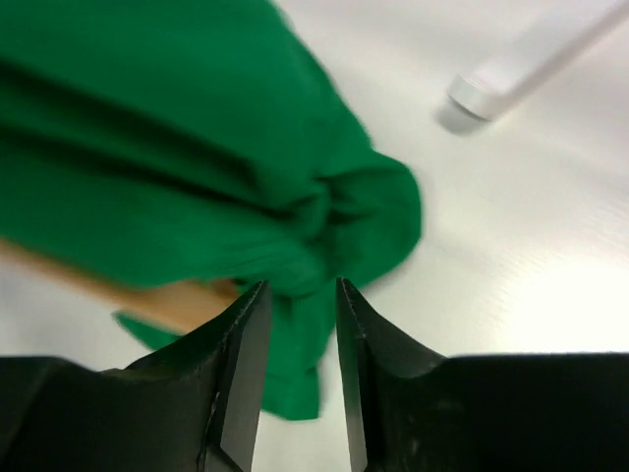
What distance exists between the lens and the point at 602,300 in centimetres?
19.9

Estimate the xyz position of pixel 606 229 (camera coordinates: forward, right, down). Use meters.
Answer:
(0.211, 0.159, -0.005)

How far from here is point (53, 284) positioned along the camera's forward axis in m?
0.335

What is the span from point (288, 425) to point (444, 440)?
20.9 centimetres

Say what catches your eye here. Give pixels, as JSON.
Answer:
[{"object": "shirt", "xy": [197, 147]}]

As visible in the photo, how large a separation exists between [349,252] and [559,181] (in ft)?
0.432

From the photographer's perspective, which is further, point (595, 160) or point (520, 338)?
point (595, 160)

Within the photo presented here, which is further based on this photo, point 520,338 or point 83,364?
point 83,364

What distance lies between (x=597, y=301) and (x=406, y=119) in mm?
164

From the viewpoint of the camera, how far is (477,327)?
0.701 ft

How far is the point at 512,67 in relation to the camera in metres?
0.245

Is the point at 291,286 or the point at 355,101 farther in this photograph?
the point at 355,101

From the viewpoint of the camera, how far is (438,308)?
0.224 meters

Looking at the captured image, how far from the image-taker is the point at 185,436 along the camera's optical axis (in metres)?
0.062

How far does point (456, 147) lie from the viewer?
0.258 metres

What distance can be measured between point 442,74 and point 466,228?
0.124 m

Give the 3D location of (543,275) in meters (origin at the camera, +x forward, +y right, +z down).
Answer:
(0.212, 0.125, 0.020)

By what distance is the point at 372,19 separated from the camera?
1.074ft
